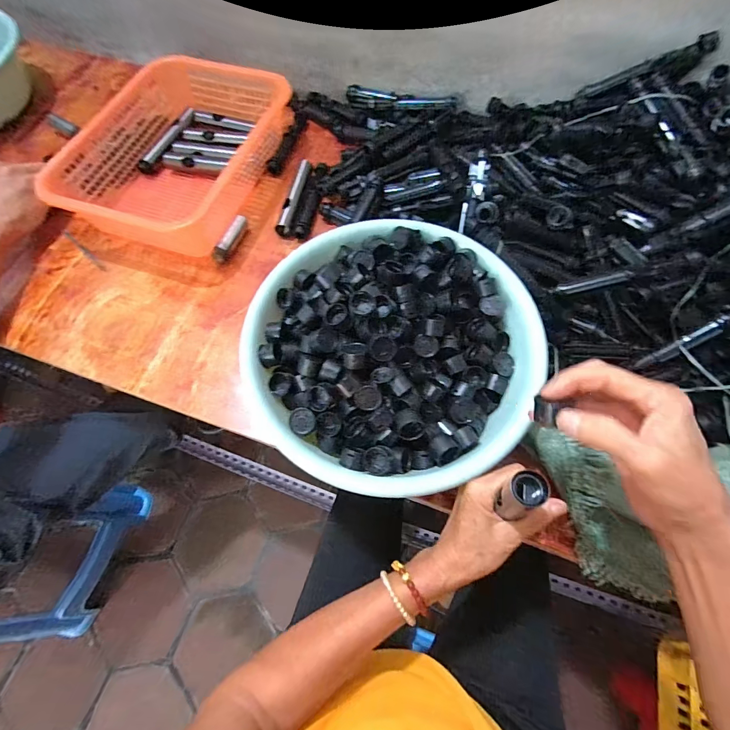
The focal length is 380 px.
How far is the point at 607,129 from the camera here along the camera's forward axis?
44.8 cm

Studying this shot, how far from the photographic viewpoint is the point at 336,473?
0.354 meters

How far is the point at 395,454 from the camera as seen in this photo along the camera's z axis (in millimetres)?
357

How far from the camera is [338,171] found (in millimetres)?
576

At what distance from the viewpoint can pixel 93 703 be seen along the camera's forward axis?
2.866 feet

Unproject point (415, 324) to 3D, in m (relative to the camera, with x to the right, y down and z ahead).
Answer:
(0.053, -0.042, 0.400)

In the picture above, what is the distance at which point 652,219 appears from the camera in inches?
17.12

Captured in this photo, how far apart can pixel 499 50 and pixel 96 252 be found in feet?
2.171

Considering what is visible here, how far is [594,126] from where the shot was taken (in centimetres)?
45.2

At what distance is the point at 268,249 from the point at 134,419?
39.8cm

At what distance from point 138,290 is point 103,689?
967mm

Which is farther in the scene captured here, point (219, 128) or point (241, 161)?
point (219, 128)

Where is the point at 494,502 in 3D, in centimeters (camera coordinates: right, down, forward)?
(10.9, 11.6, 32.3)

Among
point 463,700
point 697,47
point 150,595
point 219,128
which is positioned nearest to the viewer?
point 463,700

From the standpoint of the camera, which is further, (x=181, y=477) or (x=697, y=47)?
(x=181, y=477)

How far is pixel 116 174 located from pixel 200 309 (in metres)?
0.267

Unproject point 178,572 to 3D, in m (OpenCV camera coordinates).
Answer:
(-0.480, 0.533, 0.984)

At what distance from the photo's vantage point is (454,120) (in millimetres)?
589

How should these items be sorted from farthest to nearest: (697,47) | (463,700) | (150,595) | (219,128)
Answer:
(150,595) > (219,128) > (697,47) > (463,700)

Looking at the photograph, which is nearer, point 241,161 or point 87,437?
point 241,161

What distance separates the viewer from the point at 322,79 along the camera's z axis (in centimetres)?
67.6

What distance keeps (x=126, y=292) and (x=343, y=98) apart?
0.477 meters

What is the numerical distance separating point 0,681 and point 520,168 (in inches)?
60.00
